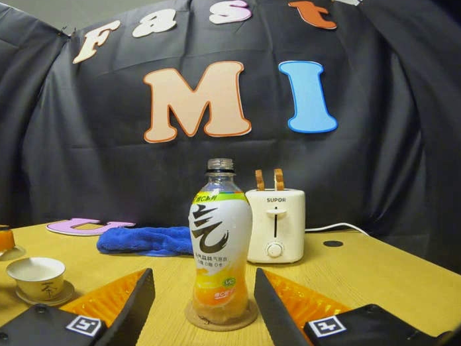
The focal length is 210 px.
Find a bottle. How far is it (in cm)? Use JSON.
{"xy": [219, 213], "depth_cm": 20.1}
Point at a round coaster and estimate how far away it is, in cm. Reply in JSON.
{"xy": [237, 323], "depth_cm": 20.1}
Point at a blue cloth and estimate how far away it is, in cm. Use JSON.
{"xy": [148, 240], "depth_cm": 49.8}
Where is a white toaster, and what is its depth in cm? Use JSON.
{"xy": [281, 234], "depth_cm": 41.8}
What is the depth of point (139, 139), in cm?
80.7
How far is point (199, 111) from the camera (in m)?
0.752
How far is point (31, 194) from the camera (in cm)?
90.6
